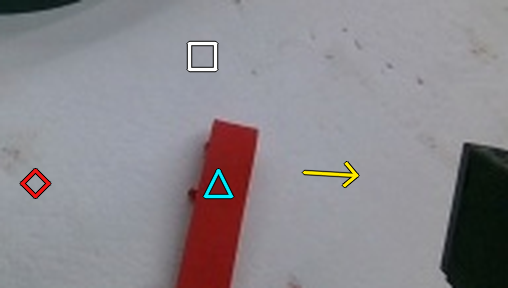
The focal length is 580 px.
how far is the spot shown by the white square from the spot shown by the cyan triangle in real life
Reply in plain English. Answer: Taking depth into account, the spot shown by the cyan triangle and the spot shown by the white square are 67 millimeters apart.
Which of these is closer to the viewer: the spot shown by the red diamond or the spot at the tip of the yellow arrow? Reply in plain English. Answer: Out of the spot shown by the red diamond and the spot at the tip of the yellow arrow, closest to the camera is the spot shown by the red diamond.
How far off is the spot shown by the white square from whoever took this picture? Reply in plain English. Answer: The range from the camera to the spot shown by the white square is 241 millimeters.
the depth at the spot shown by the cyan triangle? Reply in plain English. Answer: The spot shown by the cyan triangle sits 198 millimeters from the camera.
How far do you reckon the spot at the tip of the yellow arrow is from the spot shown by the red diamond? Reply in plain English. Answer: Measured point to point, the spot at the tip of the yellow arrow and the spot shown by the red diamond are 120 millimeters apart.
